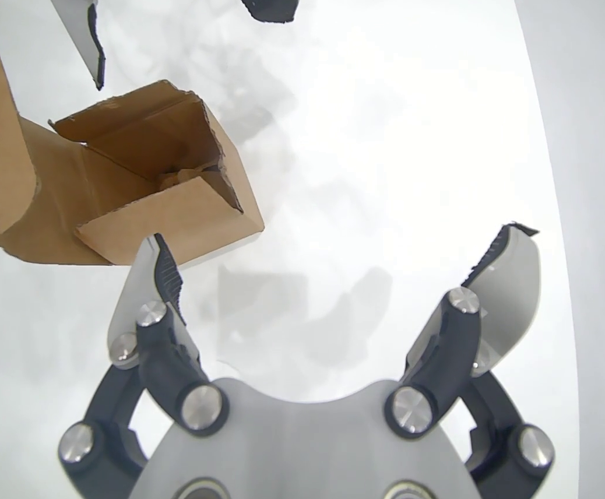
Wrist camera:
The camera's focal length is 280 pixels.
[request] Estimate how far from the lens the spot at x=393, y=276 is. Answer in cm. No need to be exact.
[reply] The depth is 24 centimetres.
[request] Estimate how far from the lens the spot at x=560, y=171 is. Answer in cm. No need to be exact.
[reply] The depth is 24 centimetres.
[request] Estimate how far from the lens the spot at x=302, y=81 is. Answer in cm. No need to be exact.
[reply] The depth is 25 centimetres.
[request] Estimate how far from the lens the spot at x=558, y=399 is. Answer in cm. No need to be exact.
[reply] The depth is 23 centimetres.
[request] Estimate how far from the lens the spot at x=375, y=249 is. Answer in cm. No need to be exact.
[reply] The depth is 24 centimetres.
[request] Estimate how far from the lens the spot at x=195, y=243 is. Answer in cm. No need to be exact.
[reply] The depth is 20 centimetres.
